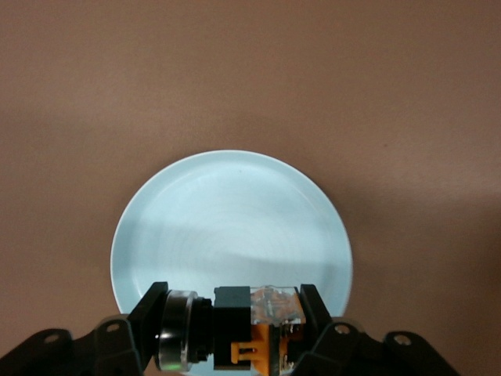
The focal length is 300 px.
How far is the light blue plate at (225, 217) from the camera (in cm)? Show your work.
Physical span ≈ 17.6 cm
Edges: (116, 230), (346, 234)
Span in the image = sqrt((346 - 116)^2 + (234 - 230)^2) = 230 px
Depth = focal length * physical span / span in the image = 300 * 17.6 / 230 = 23.0 cm
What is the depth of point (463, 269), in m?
0.25
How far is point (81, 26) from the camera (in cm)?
23.2
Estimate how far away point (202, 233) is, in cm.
24.5
